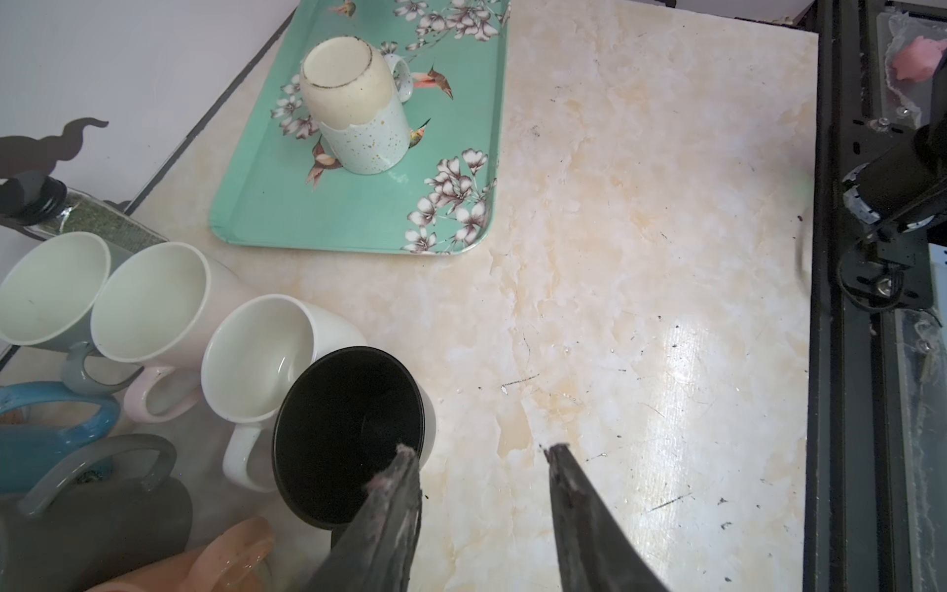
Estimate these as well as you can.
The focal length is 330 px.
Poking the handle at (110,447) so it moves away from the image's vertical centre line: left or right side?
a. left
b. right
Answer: b. right
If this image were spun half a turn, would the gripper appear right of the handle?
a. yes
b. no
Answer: b. no
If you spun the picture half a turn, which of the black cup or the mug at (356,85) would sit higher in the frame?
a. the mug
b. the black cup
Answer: b. the black cup
